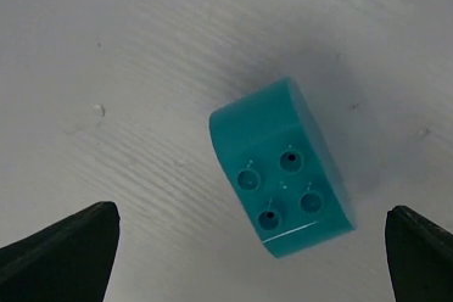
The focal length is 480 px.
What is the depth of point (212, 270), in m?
0.218
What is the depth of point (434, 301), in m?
0.104
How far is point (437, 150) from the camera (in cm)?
19.0
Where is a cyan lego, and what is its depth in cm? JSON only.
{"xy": [277, 163], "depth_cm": 15.8}
